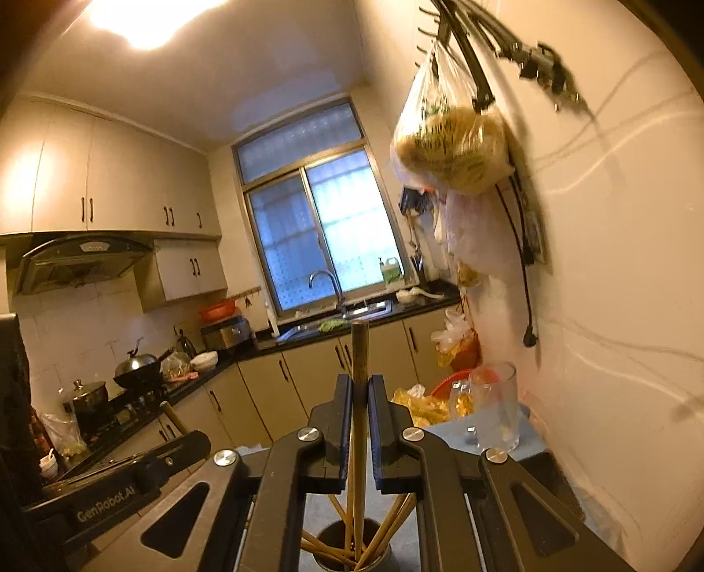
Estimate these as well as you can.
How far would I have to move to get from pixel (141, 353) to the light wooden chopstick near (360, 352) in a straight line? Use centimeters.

roughly 187.5 centimeters

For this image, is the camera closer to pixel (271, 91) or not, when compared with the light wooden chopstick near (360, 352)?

no

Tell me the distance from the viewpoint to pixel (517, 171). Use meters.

roughly 0.411 meters

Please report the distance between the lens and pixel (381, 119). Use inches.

roughly 67.8 inches

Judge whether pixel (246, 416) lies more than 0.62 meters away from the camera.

yes

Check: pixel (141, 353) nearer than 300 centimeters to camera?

yes

